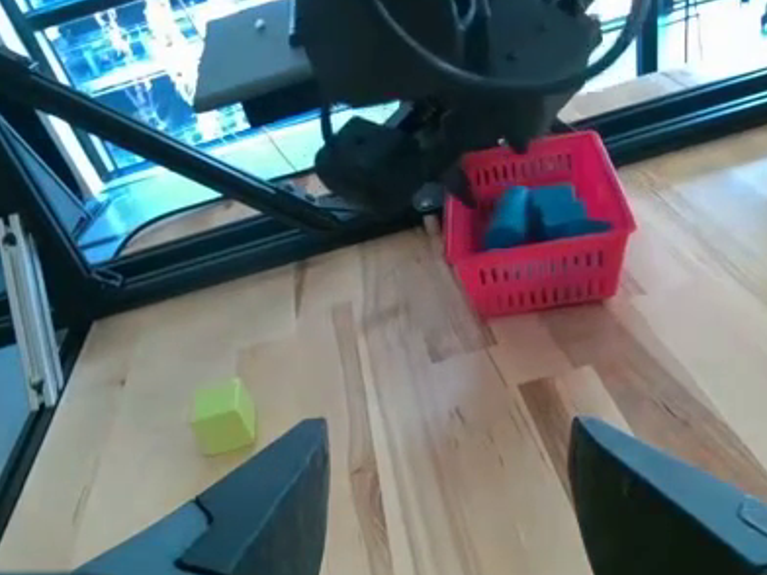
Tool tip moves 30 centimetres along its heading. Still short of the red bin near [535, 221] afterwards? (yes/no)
Yes
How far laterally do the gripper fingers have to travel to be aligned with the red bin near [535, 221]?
9 centimetres to the right
